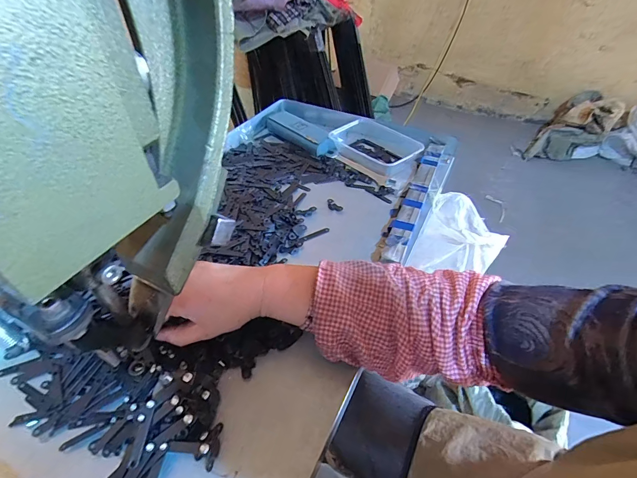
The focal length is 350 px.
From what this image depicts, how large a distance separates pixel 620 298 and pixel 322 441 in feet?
0.905

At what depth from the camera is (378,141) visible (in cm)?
73.5

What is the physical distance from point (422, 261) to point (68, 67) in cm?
121.4

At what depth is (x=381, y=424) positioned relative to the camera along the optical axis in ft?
1.661

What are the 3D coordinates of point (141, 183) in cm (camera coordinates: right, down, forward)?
(-9.4, -3.0, 18.4)

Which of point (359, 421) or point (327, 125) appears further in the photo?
point (327, 125)

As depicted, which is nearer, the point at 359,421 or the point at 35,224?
the point at 35,224

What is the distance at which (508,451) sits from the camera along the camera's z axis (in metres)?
0.474

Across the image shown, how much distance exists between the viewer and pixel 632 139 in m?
2.135

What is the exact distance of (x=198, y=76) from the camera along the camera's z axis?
0.690ft

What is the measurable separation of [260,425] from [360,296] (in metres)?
0.157

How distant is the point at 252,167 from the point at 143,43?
1.450ft

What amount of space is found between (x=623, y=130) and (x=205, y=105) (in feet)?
9.136

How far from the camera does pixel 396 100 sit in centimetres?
264.6

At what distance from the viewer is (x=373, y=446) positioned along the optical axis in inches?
19.66

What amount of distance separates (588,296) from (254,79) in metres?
1.639

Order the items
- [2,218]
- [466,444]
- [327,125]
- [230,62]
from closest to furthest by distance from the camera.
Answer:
[2,218], [230,62], [466,444], [327,125]

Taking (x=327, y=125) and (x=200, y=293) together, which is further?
(x=327, y=125)

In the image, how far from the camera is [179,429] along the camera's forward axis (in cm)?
31.1

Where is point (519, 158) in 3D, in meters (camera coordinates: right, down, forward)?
(1.287, -0.517, 2.210)

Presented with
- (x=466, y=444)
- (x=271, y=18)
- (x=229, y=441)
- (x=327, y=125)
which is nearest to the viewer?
(x=229, y=441)

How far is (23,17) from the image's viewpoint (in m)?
0.118

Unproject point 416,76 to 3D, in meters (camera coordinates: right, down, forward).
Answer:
(0.711, -1.182, 2.508)
